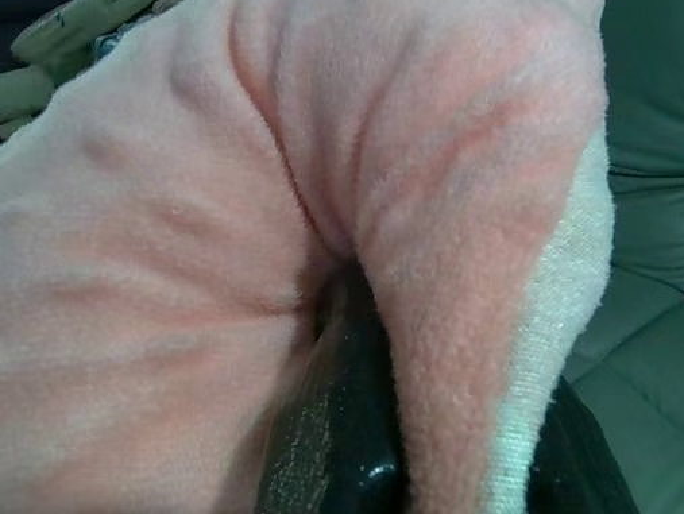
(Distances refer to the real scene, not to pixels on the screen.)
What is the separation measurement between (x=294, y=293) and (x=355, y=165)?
0.090 ft

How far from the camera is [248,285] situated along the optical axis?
3.94 inches

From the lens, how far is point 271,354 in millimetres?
99

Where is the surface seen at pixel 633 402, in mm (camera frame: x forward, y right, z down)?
(684, 369, 184)

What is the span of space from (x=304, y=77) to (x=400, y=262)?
1.71 inches

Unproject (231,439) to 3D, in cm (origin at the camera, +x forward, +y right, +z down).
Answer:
(9.1, -1.8, 2.9)

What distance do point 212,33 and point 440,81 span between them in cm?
5.2

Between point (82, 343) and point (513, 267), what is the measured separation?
6.8 centimetres

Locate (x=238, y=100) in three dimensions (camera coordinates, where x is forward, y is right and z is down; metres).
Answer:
(0.100, -0.019, -0.028)

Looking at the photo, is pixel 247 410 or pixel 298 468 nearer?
pixel 298 468

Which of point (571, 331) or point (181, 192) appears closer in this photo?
point (571, 331)

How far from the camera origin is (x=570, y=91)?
70 millimetres

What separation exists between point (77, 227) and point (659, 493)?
65.2 centimetres

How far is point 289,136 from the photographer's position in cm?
9.7

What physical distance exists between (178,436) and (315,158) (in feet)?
0.166

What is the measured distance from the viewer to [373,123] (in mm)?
83

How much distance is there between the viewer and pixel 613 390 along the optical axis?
703 mm

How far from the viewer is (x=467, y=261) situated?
2.38 inches

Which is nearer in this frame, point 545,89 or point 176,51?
point 545,89

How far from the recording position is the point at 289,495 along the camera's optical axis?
58 millimetres

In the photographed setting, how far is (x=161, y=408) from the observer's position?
0.090 meters
